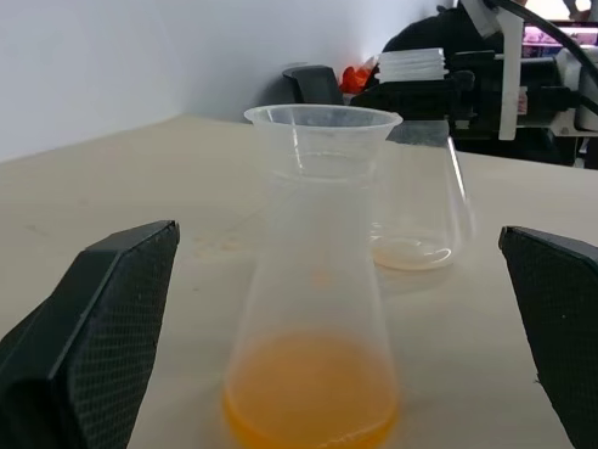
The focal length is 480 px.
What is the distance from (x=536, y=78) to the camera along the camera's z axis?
0.280 metres

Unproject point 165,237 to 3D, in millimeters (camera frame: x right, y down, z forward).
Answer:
(-26, 3, 95)

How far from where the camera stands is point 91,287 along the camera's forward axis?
67 mm

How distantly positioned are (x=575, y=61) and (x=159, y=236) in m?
0.282

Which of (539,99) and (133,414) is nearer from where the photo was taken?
(133,414)

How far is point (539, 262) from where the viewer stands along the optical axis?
87mm

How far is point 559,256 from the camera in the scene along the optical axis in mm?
81

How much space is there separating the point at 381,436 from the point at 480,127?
18.0 cm

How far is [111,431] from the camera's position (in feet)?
0.227

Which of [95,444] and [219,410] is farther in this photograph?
[219,410]

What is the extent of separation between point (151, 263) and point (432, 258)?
1.086 feet

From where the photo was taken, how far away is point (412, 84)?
272 mm

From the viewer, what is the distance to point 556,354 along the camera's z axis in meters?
0.078

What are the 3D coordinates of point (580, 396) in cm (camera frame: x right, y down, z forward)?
(4.3, 2.6, 7.2)

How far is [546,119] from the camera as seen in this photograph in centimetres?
28.9

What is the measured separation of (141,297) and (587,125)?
299mm

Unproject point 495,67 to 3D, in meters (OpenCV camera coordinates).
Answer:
(0.113, -0.090, 0.269)

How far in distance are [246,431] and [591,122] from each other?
10.44 inches

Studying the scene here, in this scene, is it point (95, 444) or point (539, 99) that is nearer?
point (95, 444)

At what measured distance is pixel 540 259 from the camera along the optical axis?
87 millimetres
